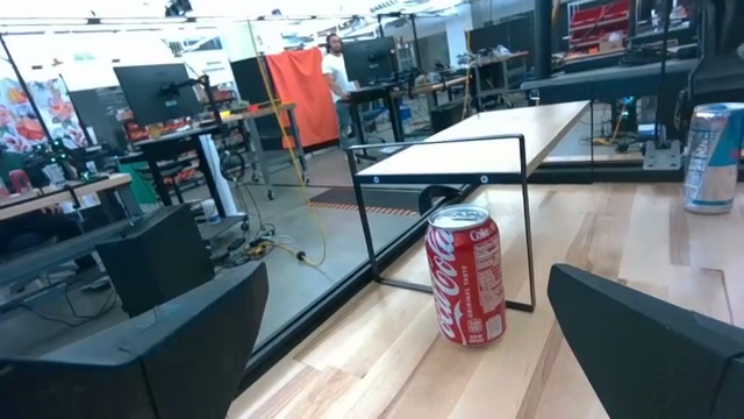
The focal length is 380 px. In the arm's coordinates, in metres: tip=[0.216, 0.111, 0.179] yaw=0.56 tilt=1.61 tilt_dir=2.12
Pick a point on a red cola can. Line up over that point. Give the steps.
Red cola can: at (465, 276)
Going straight down, the gripper lands: below the picture
Offset right in the picture ≈ 0.046 m
Offset up in the picture ≈ 0.187 m
Picture right, in the arm's axes = (cos(yaw), sin(yaw)) = (cos(0.56), sin(0.56)) = (0.847, 0.531)
Picture up, in the arm's axes = (-sin(yaw), cos(yaw)) = (-0.531, 0.847)
Move = offset right · picture right + offset up · picture up = 0.046 · (0.847, 0.531) + 0.187 · (-0.531, 0.847) = (-0.060, 0.183) m
Target = tip + move = (0.216, 0.111) + (-0.060, 0.183) = (0.156, 0.294) m
Length of the move = √((-0.060)² + 0.183²) = 0.193 m
Lined up already (within 0.02 m)? 0.193 ≥ 0.02, so no
